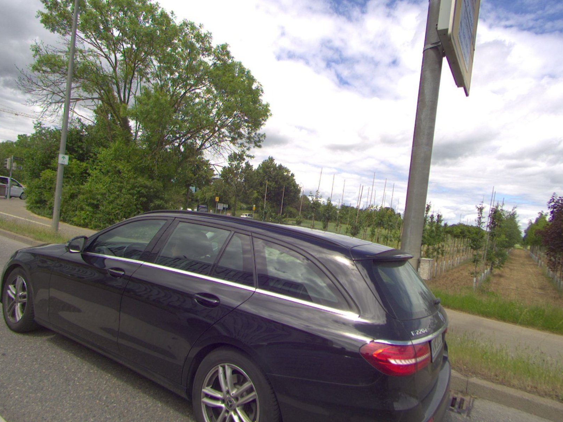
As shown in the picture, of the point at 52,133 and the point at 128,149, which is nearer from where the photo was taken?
the point at 128,149

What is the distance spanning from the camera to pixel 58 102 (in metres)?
16.1

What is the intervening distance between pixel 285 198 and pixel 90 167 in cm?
4970

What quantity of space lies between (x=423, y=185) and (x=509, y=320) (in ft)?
22.9

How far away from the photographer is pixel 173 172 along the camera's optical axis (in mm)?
20049

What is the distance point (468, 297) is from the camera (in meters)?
10.6

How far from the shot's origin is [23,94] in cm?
1956

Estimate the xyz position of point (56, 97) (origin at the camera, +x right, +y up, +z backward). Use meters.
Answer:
(-10.92, 5.29, -17.31)

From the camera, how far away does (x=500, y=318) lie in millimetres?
9722

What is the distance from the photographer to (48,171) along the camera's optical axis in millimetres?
19674

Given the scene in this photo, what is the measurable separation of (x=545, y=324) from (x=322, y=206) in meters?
11.1

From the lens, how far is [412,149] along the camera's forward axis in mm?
5349

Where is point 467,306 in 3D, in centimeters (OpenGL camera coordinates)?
(562, -279, -1025)

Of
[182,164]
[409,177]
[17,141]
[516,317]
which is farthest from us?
[17,141]

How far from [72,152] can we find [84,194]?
4.16 m

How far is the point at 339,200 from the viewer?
2533 centimetres

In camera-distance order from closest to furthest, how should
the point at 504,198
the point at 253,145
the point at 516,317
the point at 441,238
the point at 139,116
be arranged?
the point at 516,317, the point at 139,116, the point at 441,238, the point at 504,198, the point at 253,145

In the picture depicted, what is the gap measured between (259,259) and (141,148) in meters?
17.9

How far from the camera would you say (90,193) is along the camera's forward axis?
1860 cm

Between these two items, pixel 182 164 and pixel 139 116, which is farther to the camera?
pixel 182 164

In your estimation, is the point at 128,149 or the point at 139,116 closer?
the point at 139,116

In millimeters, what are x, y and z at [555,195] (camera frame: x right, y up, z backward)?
(14938, 801, -18544)

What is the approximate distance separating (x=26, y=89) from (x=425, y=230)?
1939 cm
